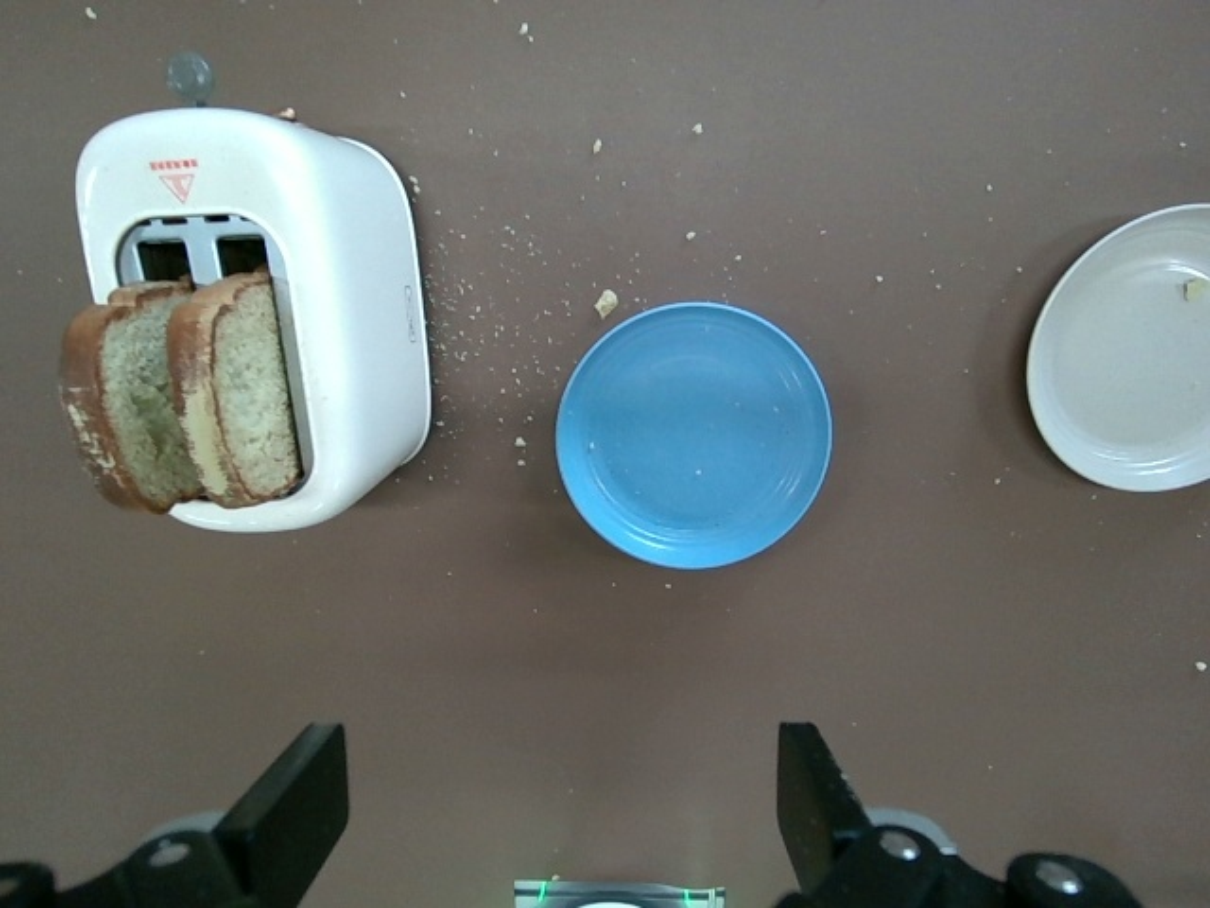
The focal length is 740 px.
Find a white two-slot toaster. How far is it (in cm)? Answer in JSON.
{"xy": [208, 193], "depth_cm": 35.8}
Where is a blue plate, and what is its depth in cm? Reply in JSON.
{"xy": [694, 417], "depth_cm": 54.2}
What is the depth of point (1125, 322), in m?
0.51
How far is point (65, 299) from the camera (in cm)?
53.8
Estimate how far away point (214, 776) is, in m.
0.66
